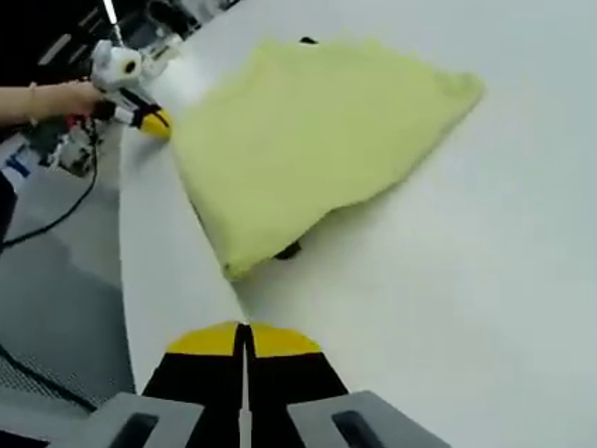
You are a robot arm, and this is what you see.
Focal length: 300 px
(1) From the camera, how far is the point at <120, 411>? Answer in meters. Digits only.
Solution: 0.051
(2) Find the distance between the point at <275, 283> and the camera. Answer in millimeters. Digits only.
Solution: 168
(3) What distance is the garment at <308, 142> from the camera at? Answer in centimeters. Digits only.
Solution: 21.5
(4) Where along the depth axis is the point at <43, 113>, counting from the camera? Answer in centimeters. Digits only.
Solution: 34.5
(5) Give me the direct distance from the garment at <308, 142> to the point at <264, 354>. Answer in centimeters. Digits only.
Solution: 16.2
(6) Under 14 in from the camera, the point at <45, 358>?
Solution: yes
